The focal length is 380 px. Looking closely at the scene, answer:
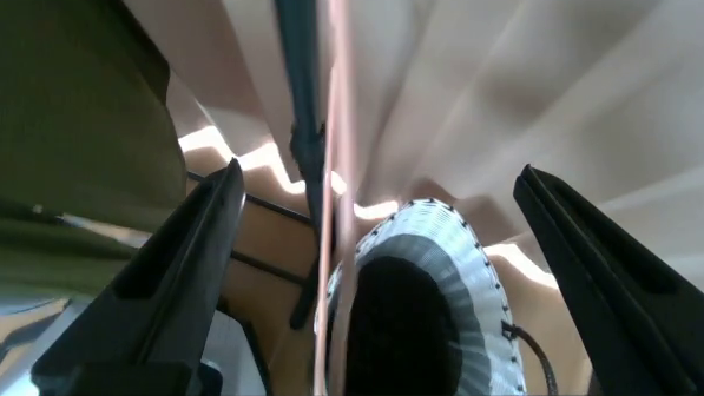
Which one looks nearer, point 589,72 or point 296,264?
point 589,72

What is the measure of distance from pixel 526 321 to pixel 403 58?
87.3cm

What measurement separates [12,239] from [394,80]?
408 millimetres

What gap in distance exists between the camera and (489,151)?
22.01 inches

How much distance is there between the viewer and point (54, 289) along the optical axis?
0.32 m

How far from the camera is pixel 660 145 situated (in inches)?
16.96

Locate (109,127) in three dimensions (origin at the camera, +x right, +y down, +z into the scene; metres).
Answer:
(-0.292, -0.084, 0.454)

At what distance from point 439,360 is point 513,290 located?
332 mm

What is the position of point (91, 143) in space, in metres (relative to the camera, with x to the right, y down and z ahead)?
(-0.285, -0.060, 0.413)

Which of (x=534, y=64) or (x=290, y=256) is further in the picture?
(x=290, y=256)

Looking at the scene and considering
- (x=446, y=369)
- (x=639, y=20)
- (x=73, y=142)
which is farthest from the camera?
(x=446, y=369)

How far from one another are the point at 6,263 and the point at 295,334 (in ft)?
2.53

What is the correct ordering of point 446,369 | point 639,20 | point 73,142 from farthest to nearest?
point 446,369, point 73,142, point 639,20

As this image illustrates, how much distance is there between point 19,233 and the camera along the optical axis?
0.29 meters

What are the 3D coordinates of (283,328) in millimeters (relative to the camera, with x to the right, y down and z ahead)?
(-176, 335, 981)

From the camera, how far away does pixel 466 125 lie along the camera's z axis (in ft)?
1.70

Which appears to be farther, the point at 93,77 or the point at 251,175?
the point at 251,175

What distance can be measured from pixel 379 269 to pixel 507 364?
33.8 cm

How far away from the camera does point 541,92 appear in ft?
1.34

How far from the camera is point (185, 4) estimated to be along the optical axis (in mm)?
534

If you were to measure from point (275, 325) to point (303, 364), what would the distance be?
12.1 cm

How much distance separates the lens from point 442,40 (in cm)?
39.0

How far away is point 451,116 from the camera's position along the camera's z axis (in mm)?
510
